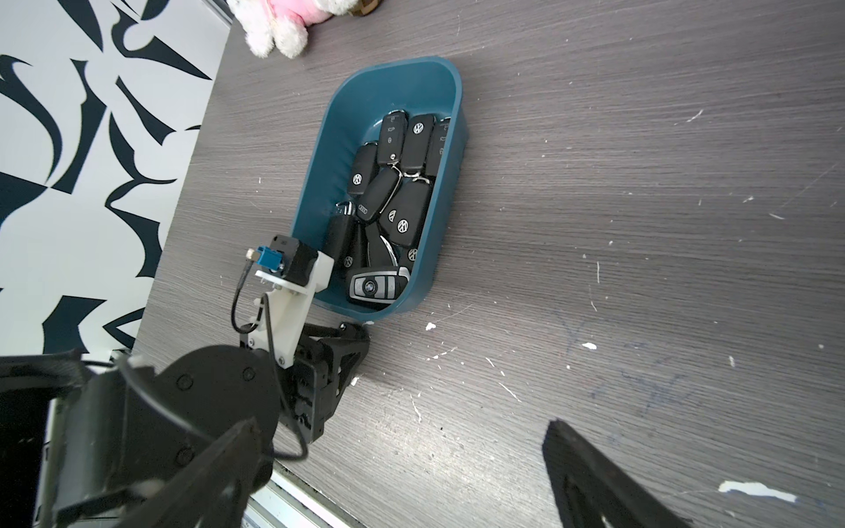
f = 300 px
the storage box seen at (438, 87) left/right of gripper	right
Hand cam up/down from the gripper's centerline for the storage box seen at (438, 87)	up
forward fingertip travel left to the storage box seen at (438, 87) (mm)	287
